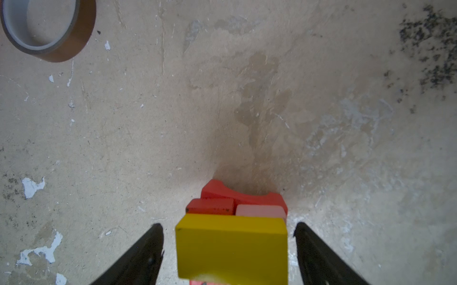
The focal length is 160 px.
Which one, the tape or the yellow block at (232, 249), is not the leftmost of the two? Return JSON. Answer: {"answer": "the yellow block"}
Would an on-camera flash light the tape more strongly than the yellow block at (232, 249)? Return JSON. Answer: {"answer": "no"}
Say the tape is blown rightward. Does it drift toward the middle or the edge of the image? Return JSON. Answer: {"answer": "the middle"}
Comparing closeness to the camera, which of these claims is accurate: the yellow block at (232, 249) is nearer or the tape is nearer? Return JSON. Answer: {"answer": "the yellow block is nearer"}
